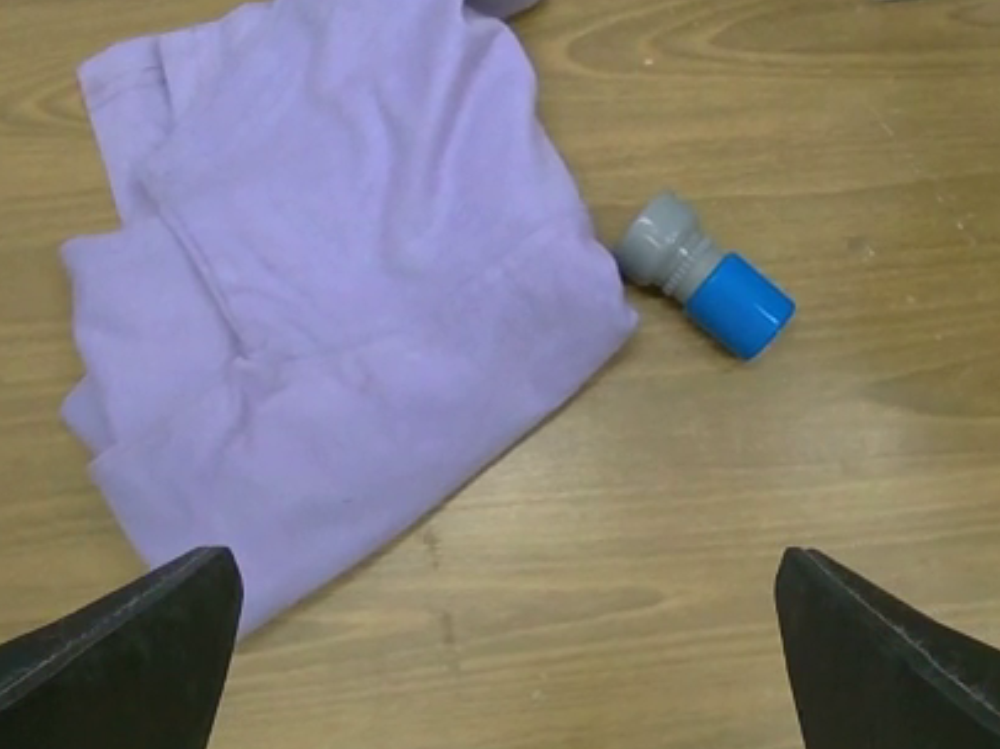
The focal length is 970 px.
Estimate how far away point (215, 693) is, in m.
0.142
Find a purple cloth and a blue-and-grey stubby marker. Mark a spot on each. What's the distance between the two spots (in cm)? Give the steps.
Purple cloth: at (355, 282), depth ≈ 33.3 cm
Blue-and-grey stubby marker: at (668, 252), depth ≈ 33.7 cm
Offset in the image plane ≈ 10.9 cm
Depth offset = 33.7 - 33.3 = 0.4 cm
Distance = √(offset in the image plane² + depth offset²) = √(10.9² + 0.4²) = 10.9 cm
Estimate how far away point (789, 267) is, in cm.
36.6
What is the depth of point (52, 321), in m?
0.365
